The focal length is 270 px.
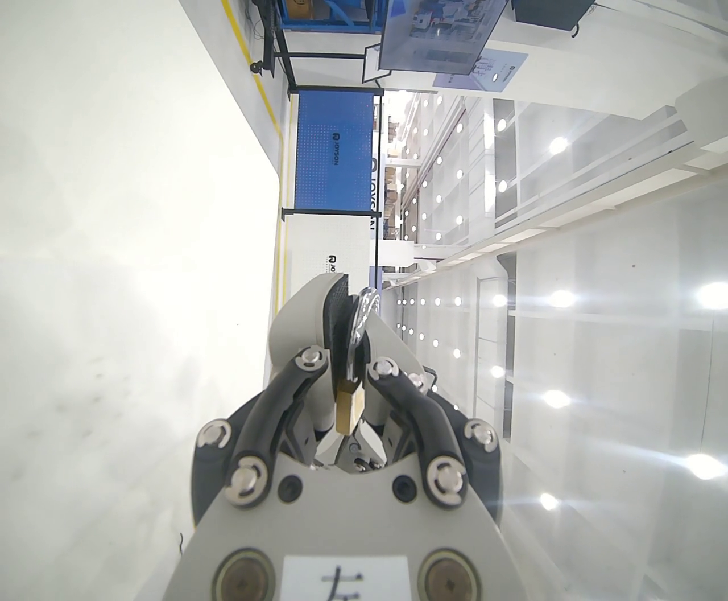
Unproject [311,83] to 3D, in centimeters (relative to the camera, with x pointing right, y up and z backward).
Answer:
(-46.9, 242.4, -293.2)

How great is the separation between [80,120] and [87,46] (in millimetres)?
50

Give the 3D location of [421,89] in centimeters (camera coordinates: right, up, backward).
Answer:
(78.8, 243.9, -303.7)

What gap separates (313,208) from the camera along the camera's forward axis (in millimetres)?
3229

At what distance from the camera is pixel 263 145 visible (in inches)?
94.51

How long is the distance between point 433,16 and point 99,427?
2.773 m

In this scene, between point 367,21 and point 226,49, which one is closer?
point 226,49

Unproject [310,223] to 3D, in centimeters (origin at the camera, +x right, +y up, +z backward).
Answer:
(-50.8, 92.2, -324.3)

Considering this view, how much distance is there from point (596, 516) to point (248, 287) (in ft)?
24.812

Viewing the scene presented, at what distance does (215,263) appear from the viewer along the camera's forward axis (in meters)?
0.369

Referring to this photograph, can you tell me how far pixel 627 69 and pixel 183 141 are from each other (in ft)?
13.231

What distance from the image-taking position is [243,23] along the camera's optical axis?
1.745 meters

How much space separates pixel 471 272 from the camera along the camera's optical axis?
7912 mm

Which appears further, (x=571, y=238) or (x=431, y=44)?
(x=571, y=238)

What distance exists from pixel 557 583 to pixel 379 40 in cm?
984.8

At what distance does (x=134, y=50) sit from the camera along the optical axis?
0.636ft

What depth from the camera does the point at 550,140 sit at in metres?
4.611

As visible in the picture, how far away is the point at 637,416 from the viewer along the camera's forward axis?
13.617ft

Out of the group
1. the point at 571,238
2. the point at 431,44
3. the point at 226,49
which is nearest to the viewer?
the point at 226,49

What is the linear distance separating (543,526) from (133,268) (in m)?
8.808

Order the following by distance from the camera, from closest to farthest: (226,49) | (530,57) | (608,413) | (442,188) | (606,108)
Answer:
(226,49) → (530,57) → (606,108) → (608,413) → (442,188)

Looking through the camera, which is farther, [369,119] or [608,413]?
[608,413]

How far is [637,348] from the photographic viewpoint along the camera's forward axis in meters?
4.157
